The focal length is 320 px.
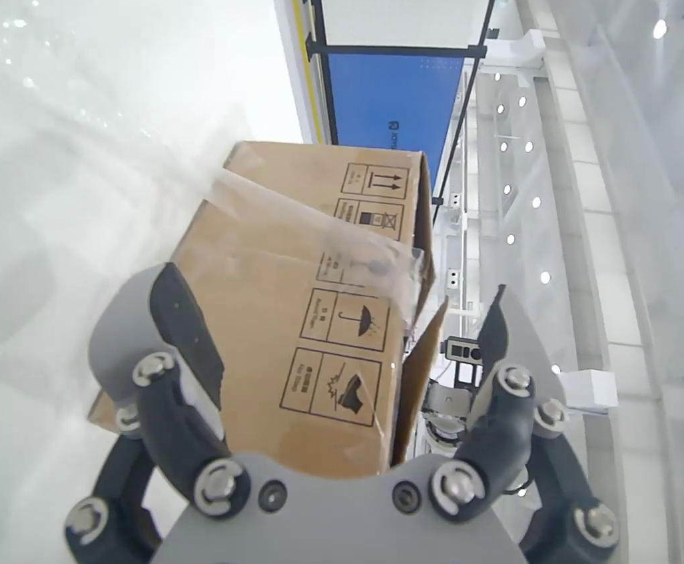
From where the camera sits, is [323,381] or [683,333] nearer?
[323,381]

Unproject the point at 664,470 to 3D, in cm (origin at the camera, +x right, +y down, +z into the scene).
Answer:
(418.0, 246.6, 377.5)

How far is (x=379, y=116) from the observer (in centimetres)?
252.6

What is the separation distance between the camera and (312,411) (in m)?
0.17

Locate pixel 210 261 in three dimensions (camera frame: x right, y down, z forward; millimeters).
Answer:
(-92, -14, 220)

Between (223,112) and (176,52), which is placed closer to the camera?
(176,52)

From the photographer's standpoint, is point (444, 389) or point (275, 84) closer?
point (275, 84)

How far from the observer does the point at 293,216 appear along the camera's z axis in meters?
0.23

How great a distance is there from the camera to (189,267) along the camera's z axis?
0.22 metres

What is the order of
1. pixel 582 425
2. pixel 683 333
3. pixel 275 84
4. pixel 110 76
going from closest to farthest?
pixel 110 76 < pixel 275 84 < pixel 683 333 < pixel 582 425

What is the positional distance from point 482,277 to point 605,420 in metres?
3.08

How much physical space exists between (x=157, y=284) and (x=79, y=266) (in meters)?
0.10

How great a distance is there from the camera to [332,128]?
2751 millimetres

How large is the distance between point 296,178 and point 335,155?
1.55 inches

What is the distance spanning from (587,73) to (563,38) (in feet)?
3.17

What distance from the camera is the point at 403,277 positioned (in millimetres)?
202

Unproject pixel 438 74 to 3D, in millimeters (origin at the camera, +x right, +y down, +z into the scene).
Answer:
(668, -1444, 2129)

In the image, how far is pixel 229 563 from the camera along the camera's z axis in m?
0.05

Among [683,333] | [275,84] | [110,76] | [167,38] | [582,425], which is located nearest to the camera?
[110,76]

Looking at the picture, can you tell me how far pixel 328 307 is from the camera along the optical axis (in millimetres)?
195

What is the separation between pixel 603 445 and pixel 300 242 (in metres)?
6.02

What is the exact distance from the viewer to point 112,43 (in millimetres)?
150

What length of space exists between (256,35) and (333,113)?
8.543 ft
